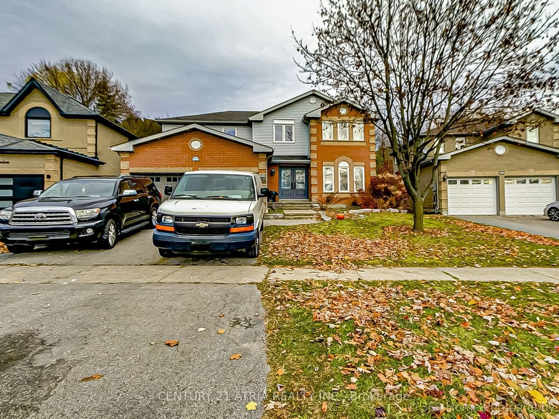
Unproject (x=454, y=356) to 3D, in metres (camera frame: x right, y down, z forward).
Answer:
(1.64, 1.37, 2.73)

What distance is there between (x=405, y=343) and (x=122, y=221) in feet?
27.0

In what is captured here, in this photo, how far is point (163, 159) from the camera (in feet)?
53.0

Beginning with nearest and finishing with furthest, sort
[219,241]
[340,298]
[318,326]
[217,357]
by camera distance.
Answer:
[217,357] → [318,326] → [340,298] → [219,241]

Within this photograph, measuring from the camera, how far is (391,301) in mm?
4183

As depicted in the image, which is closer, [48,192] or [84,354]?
[84,354]

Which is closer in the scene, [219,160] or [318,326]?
[318,326]

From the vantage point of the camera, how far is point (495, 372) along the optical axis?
2.49m

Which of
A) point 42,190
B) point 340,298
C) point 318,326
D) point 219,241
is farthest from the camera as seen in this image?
point 42,190

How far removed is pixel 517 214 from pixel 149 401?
70.2ft

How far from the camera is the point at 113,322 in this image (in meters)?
3.50

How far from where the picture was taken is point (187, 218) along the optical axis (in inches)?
242

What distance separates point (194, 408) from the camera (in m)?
2.08

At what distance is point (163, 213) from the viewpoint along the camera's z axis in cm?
623

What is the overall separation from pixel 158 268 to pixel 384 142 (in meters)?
30.7

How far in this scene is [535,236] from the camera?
10.2 metres

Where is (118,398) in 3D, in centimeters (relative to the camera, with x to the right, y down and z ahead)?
(-117, 138, 217)

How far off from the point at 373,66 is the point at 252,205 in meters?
7.28

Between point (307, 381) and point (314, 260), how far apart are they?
15.2ft

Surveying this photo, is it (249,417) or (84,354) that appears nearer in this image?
(249,417)

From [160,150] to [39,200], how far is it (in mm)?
8897

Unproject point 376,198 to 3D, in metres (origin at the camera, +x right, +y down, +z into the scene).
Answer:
(5.97, -0.70, 18.00)

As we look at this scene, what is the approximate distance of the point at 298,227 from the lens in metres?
11.7
